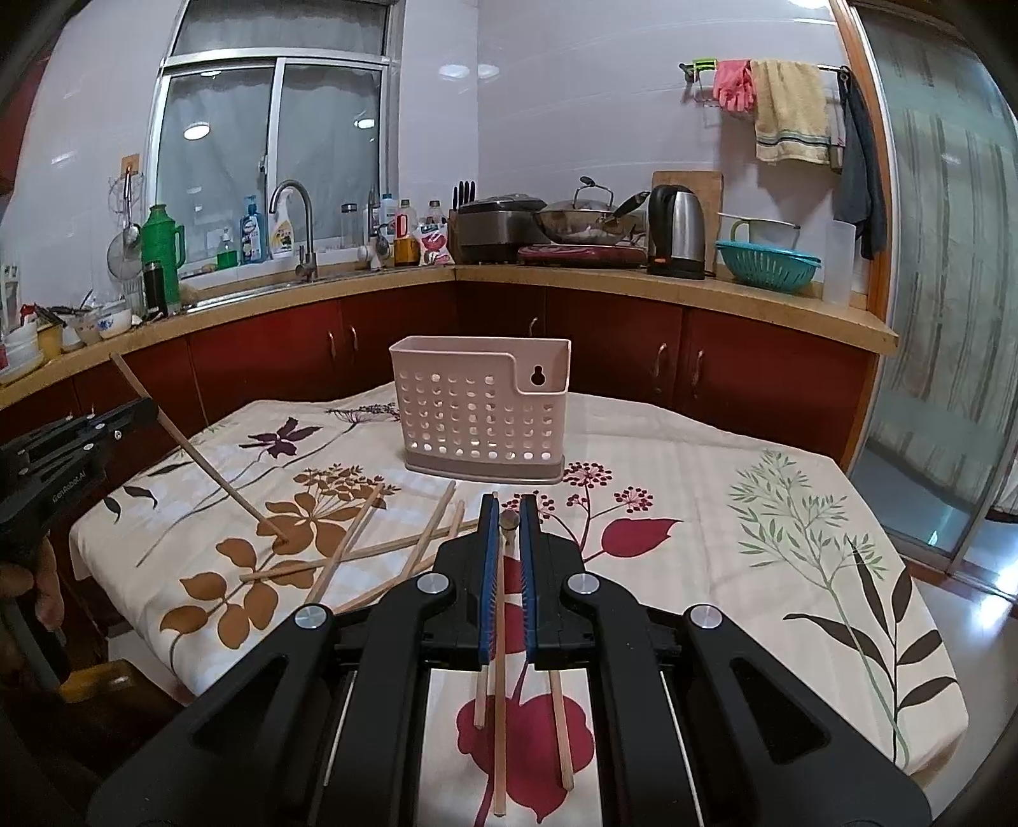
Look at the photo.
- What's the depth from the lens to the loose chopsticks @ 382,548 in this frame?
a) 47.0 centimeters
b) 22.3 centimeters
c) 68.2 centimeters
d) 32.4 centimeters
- d) 32.4 centimeters
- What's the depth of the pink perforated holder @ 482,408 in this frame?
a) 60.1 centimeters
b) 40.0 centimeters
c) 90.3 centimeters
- b) 40.0 centimeters
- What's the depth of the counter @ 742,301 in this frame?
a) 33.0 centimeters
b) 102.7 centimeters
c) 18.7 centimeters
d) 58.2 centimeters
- d) 58.2 centimeters
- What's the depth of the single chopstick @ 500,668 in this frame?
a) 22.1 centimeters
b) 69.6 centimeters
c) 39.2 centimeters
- a) 22.1 centimeters
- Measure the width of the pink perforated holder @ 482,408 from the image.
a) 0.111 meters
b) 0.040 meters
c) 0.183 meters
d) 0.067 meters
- c) 0.183 meters
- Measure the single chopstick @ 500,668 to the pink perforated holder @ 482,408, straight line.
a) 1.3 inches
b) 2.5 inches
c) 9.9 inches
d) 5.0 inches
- c) 9.9 inches
